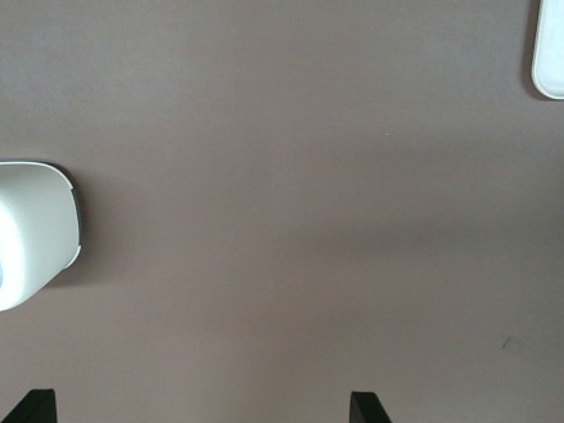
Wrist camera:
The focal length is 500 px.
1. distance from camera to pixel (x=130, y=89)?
564 mm
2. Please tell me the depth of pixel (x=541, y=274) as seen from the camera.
648 mm
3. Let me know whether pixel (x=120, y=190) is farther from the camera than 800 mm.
no
